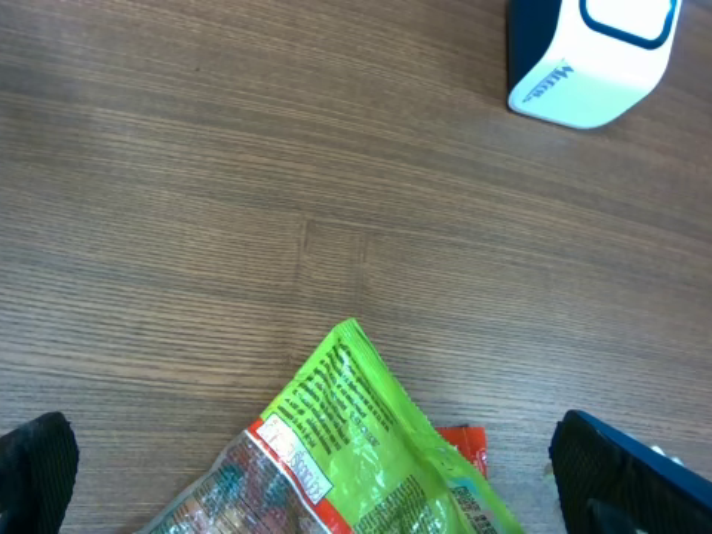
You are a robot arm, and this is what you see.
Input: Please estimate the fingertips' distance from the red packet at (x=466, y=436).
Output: about 20.5 centimetres
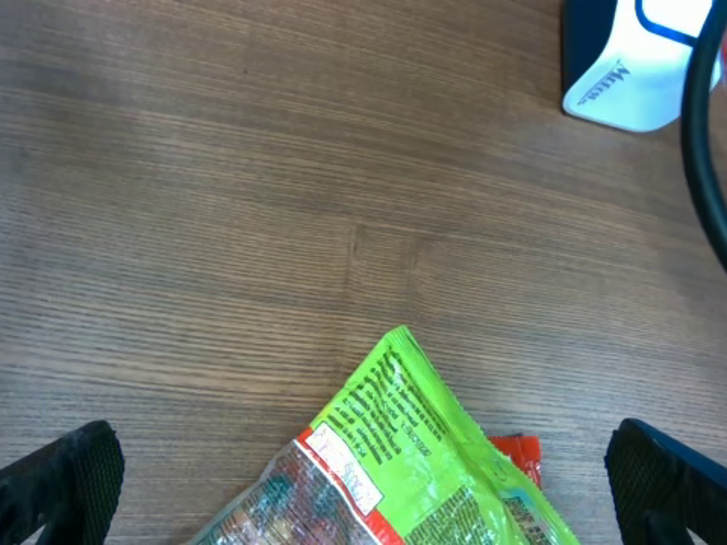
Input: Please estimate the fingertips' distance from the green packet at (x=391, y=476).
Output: about 14.4 centimetres
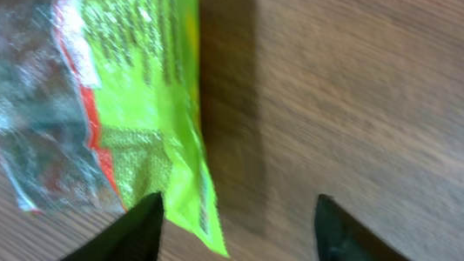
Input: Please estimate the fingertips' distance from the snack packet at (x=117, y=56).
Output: about 8.2 centimetres
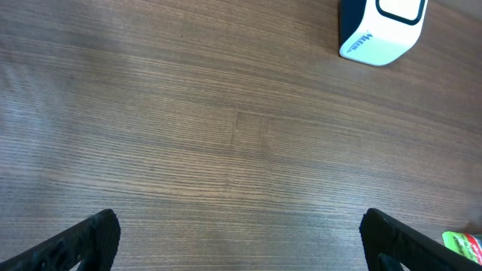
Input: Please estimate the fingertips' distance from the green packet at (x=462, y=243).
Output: about 38.3 centimetres
